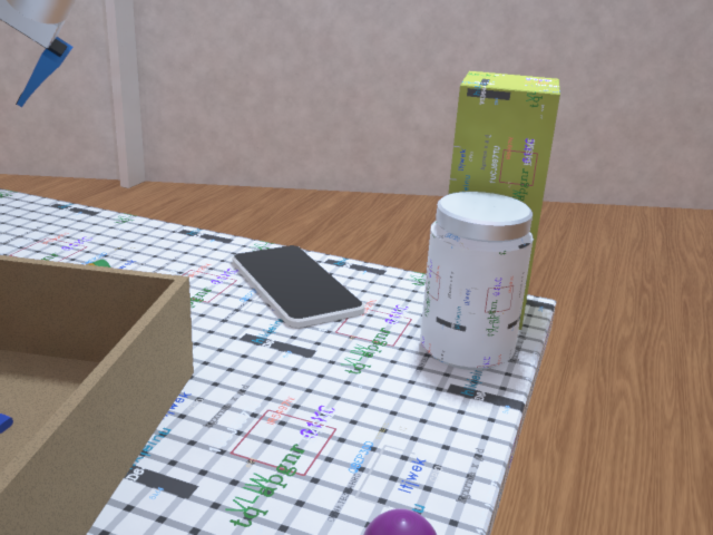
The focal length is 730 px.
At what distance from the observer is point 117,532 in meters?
0.38

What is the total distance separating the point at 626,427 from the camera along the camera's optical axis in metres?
1.71

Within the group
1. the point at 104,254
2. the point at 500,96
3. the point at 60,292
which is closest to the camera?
the point at 60,292

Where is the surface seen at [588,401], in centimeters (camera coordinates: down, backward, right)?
(33.0, -180.1, 57.2)

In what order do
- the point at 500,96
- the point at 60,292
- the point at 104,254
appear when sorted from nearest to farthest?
1. the point at 60,292
2. the point at 500,96
3. the point at 104,254

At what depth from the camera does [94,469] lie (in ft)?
1.23

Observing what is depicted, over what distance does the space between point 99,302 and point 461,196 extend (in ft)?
0.87

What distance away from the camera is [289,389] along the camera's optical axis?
50.4cm

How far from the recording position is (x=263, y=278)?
646 mm

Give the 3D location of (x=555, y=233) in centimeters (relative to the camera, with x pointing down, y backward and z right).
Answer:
(-13.3, -286.0, 77.7)

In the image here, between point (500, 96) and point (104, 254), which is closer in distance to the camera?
point (500, 96)

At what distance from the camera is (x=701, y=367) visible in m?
1.98

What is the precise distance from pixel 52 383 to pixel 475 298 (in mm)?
292

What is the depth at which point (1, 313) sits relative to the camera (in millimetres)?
513

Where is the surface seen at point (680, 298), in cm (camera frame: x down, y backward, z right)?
(9.9, -237.6, 105.1)

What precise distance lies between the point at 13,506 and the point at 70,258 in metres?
0.41

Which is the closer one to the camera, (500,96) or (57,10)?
(500,96)

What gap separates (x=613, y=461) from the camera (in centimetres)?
159.2

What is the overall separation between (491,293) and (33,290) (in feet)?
1.03

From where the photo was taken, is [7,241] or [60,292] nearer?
[60,292]

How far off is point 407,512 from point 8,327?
0.33 metres

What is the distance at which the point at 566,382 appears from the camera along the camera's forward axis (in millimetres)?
1875

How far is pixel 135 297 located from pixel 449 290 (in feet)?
0.71
